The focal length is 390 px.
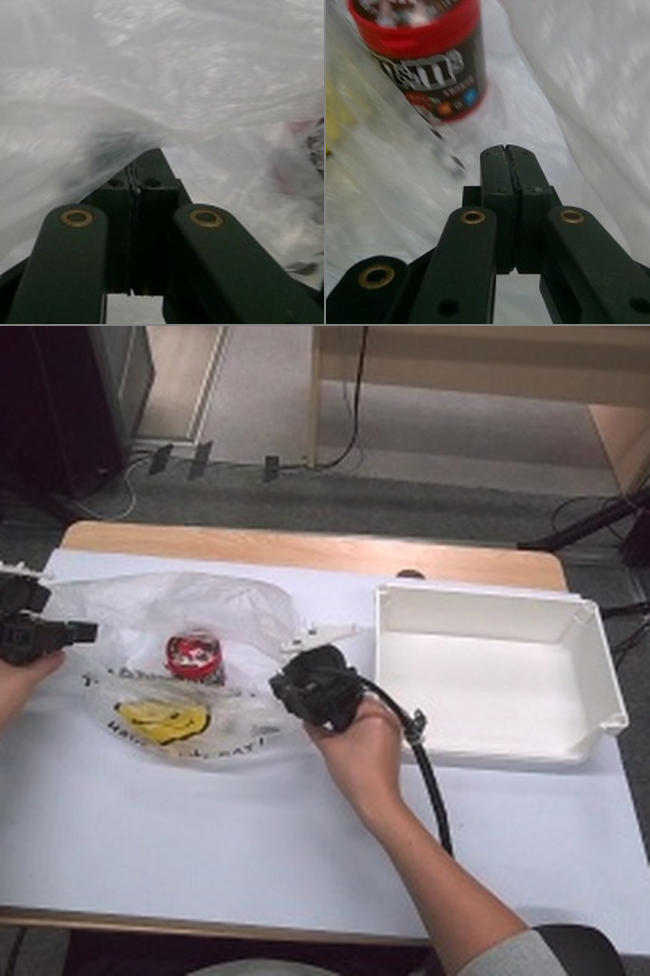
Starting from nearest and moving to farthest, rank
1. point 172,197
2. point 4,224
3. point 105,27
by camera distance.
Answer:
point 172,197 → point 4,224 → point 105,27

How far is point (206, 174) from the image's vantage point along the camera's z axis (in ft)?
0.561

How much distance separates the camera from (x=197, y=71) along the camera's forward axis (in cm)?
17.3

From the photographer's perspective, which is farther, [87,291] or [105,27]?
[105,27]

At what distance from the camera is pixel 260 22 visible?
0.185m

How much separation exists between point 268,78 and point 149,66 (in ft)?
0.169

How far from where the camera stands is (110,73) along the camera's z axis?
164 mm

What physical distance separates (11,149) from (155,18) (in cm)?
8.7

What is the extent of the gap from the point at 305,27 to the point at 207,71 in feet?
0.170

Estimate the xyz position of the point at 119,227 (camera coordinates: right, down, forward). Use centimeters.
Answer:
(-0.9, 1.4, 8.3)

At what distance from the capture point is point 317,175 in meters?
0.177

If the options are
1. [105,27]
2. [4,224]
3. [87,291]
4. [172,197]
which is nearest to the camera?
[87,291]

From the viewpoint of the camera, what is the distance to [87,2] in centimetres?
17.0

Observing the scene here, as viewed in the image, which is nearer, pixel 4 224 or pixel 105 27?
pixel 4 224

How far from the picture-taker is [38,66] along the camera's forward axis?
159 mm

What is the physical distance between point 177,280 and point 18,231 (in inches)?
2.90

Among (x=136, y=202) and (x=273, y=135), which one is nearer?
(x=136, y=202)

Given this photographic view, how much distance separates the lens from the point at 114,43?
0.551 ft

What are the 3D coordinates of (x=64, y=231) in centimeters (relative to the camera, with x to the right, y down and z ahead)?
(-1.8, 1.3, 7.0)

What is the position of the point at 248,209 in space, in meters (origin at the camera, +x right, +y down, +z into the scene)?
(0.035, 0.020, 0.172)

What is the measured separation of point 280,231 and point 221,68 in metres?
0.073

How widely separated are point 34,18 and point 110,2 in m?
0.035

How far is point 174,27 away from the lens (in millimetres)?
175
